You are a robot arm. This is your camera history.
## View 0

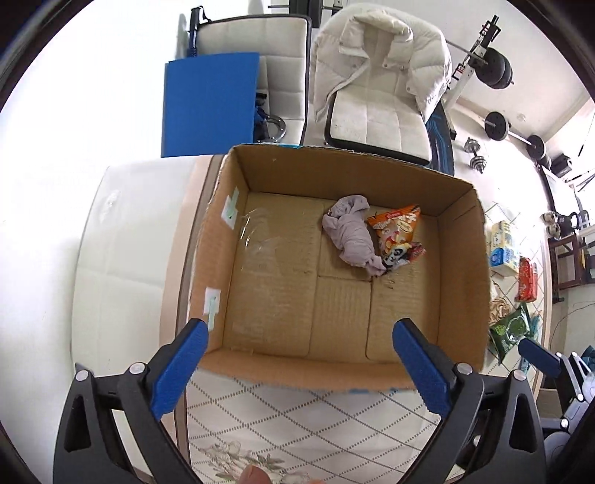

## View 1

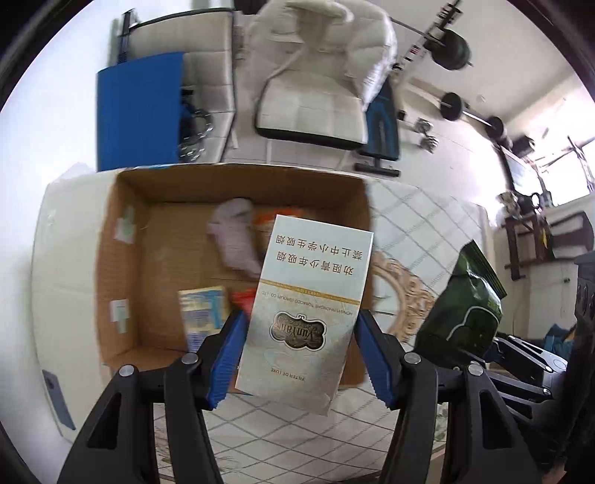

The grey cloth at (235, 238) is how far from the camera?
0.296 meters

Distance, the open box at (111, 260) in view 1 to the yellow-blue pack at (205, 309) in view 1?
0.149 meters

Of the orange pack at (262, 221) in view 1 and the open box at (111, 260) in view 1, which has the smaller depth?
the open box

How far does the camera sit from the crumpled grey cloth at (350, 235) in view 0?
0.287 meters

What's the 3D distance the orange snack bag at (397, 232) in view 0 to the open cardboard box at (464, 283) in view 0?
0.123 meters

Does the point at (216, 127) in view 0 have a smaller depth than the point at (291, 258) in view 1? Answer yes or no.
no

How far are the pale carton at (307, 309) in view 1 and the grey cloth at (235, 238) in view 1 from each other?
0.215 meters

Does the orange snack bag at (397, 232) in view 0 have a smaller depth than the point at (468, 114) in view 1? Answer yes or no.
yes

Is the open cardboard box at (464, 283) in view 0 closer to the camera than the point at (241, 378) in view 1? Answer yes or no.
no

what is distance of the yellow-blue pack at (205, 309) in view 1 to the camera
0.269 meters

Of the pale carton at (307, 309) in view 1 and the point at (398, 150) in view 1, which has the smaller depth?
the pale carton at (307, 309) in view 1

